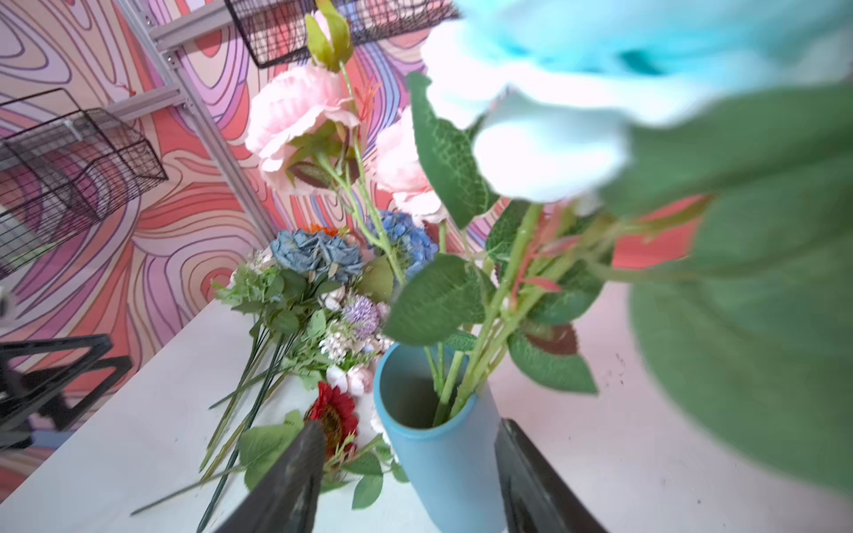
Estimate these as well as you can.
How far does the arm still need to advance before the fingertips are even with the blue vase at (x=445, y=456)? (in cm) About 5.5 centimeters along the axis.
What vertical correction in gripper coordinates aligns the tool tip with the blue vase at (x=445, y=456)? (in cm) Move 9.7 centimeters down.
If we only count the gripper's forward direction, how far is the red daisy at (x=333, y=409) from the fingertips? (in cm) Around 19.9 centimeters to go.
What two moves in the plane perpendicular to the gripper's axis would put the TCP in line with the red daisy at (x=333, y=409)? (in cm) Move 9.2 centimeters to the left and 23.3 centimeters down.
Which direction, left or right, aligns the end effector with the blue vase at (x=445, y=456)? It's right for the blue vase at (x=445, y=456).
